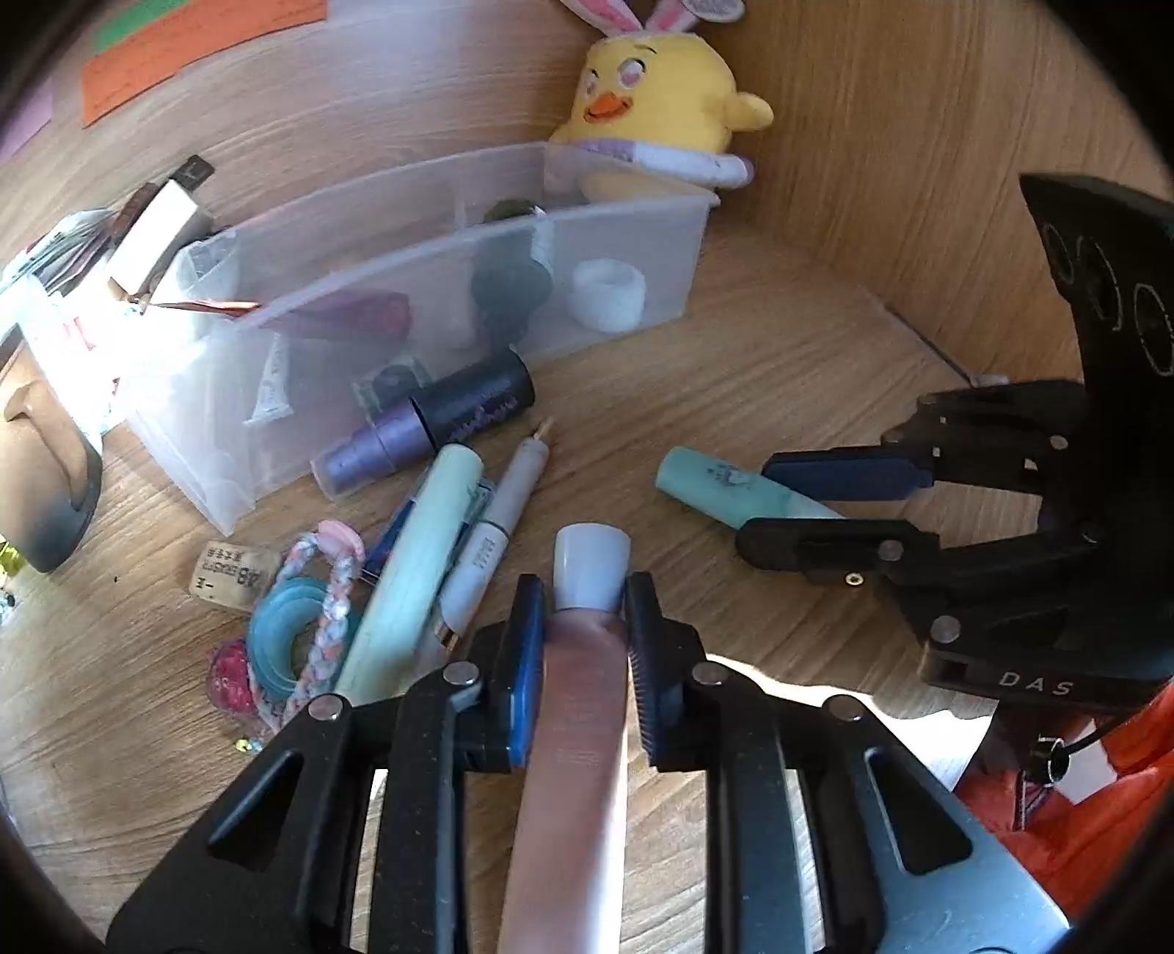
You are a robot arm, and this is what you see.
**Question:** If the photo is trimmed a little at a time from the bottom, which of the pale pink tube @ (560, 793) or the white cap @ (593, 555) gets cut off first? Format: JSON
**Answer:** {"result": "the pale pink tube"}

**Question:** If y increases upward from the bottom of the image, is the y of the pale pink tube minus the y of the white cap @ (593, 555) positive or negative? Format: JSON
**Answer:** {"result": "negative"}

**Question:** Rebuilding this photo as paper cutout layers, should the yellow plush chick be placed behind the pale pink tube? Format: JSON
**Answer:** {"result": "yes"}

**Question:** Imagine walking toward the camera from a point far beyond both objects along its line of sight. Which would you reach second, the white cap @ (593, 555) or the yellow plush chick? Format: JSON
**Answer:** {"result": "the white cap"}

